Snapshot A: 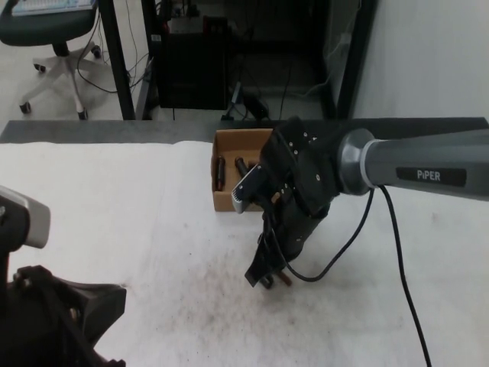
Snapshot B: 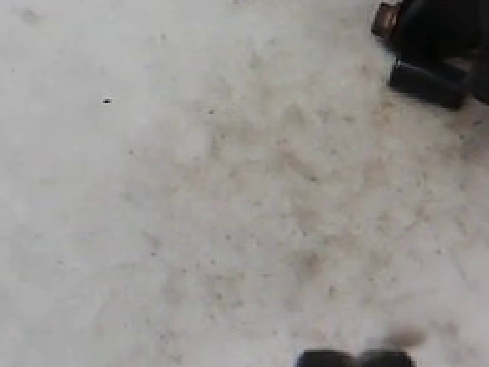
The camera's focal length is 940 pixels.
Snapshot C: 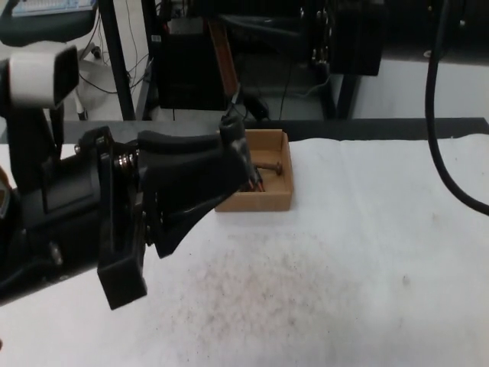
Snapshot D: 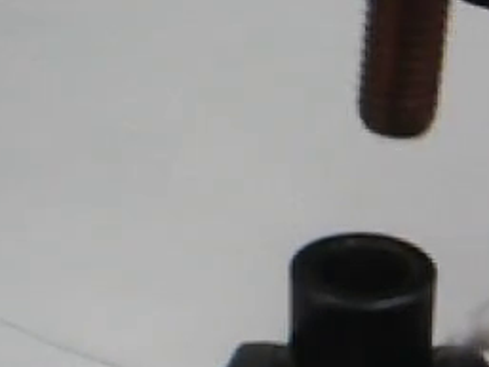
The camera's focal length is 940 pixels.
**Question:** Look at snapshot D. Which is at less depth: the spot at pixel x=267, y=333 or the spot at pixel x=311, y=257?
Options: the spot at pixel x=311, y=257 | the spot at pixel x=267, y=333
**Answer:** the spot at pixel x=311, y=257

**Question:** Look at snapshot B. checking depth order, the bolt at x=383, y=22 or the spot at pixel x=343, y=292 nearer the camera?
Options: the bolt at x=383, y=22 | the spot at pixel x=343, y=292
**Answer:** the spot at pixel x=343, y=292

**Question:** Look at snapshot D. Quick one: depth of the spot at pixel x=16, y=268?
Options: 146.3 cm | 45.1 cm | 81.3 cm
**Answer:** 81.3 cm

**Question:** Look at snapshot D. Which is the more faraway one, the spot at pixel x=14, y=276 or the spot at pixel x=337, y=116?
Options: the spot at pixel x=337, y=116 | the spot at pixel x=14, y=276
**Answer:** the spot at pixel x=14, y=276

